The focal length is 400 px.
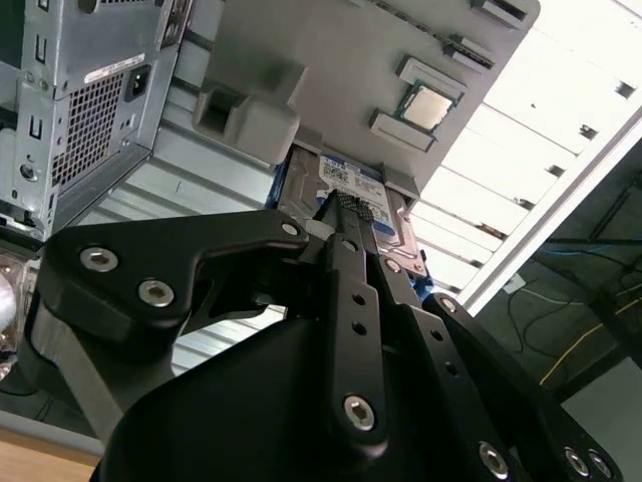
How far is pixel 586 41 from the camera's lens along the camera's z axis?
1.019ft

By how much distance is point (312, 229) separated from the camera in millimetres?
132

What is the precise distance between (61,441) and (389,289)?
1.90 m

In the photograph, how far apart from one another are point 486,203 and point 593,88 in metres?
0.13

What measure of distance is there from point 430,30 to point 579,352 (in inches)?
70.28

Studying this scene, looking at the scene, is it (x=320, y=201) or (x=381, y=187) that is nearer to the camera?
(x=320, y=201)

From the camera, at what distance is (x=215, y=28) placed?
1.035 feet

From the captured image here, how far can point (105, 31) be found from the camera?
19.7 centimetres

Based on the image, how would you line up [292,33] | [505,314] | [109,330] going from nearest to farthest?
[109,330] → [292,33] → [505,314]

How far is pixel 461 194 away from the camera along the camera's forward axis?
38.6cm

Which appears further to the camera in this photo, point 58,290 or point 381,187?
point 381,187

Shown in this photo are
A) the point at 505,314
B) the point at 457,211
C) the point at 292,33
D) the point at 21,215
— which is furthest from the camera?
the point at 505,314

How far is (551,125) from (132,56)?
13.20 inches

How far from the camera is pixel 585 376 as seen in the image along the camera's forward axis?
1687 mm

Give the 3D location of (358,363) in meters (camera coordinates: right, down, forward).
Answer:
(0.007, 0.023, 0.074)

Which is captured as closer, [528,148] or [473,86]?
[473,86]

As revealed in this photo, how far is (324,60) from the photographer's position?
0.32 metres

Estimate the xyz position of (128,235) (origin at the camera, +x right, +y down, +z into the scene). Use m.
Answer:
(-0.039, -0.001, 0.081)

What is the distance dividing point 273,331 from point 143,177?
35.7 cm

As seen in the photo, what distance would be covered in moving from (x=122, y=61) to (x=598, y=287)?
1685 millimetres

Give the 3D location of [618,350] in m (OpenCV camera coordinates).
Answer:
(1.218, 0.455, 1.601)

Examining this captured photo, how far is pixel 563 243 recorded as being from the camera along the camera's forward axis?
128.1 centimetres

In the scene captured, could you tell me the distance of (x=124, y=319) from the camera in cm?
6.5
